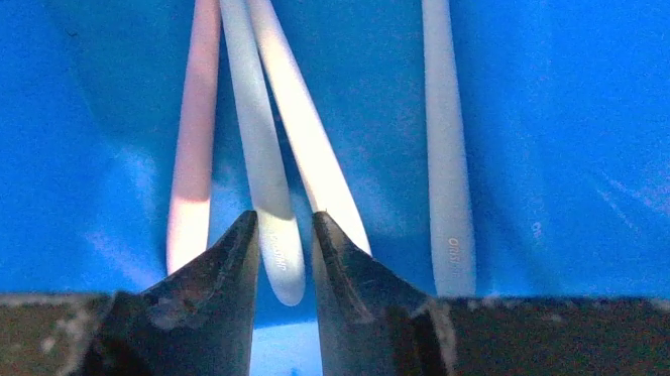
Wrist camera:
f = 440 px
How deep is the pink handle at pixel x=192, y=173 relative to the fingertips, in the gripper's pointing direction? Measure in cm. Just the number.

1.5

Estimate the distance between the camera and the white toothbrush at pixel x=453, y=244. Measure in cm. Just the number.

15.3

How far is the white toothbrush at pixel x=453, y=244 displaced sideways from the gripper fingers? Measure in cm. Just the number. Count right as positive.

6.0

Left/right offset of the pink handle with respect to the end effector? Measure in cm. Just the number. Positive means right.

-3.3

